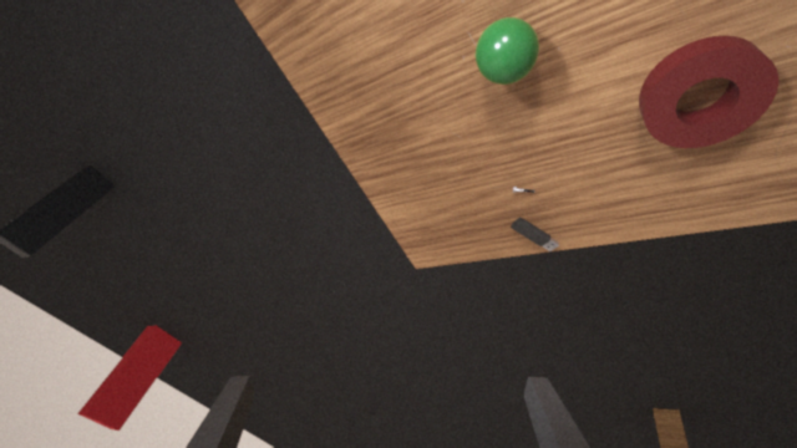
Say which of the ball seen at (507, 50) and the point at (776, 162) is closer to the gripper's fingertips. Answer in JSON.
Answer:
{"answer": "ball seen at (507, 50)"}
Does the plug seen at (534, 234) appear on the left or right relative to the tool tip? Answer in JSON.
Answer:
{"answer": "right"}
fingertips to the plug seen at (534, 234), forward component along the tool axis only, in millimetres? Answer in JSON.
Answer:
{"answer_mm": 236}
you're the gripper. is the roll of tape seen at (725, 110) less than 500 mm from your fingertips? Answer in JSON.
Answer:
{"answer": true}
